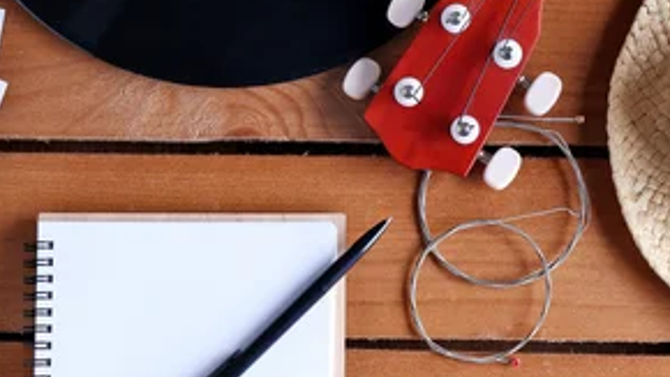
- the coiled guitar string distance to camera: 82 centimeters
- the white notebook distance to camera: 81 centimeters
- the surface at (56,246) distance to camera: 81 centimeters
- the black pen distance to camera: 80 centimeters
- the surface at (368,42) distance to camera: 80 centimeters
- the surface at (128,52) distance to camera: 81 centimeters
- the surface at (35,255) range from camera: 82 centimeters
